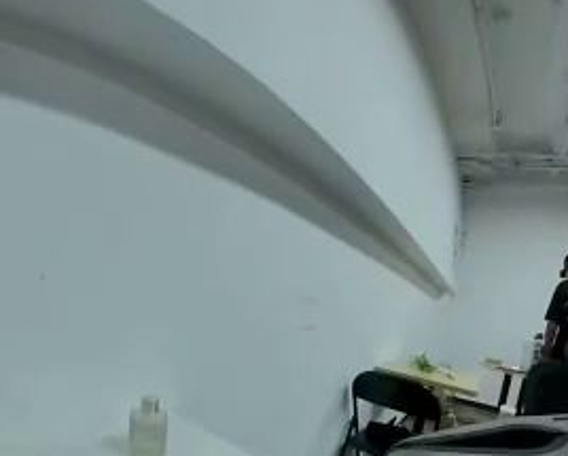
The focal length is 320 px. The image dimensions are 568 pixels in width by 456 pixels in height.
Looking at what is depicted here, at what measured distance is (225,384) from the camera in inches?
29.92

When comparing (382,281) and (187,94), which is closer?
(187,94)

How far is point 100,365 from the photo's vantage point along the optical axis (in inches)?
19.06

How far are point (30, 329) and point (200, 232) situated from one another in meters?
0.426

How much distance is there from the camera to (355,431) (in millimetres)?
1481

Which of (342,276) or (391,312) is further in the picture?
(391,312)

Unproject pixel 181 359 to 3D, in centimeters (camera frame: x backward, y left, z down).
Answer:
(-64.9, 22.7, 28.9)

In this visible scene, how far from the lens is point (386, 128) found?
4.806ft

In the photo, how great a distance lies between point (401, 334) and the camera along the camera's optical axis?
2343 millimetres

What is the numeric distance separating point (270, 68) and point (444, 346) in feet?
13.935

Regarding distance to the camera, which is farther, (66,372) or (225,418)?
(225,418)

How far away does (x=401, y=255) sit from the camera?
7.416 ft

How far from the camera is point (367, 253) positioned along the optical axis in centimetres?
166.8

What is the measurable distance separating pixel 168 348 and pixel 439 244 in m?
2.603

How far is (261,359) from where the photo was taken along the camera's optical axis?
0.898 m

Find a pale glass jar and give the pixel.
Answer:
(147, 427)

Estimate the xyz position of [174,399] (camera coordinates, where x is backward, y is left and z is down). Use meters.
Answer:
(-0.617, 0.239, 0.380)

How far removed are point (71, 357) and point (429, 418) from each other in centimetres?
143.9
